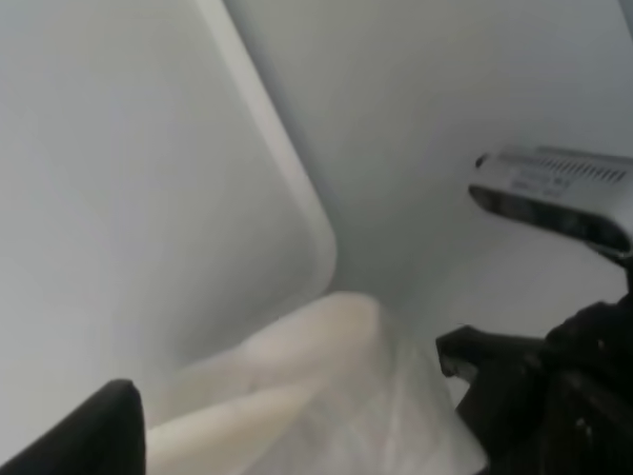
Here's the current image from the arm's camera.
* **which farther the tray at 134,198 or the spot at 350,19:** the spot at 350,19
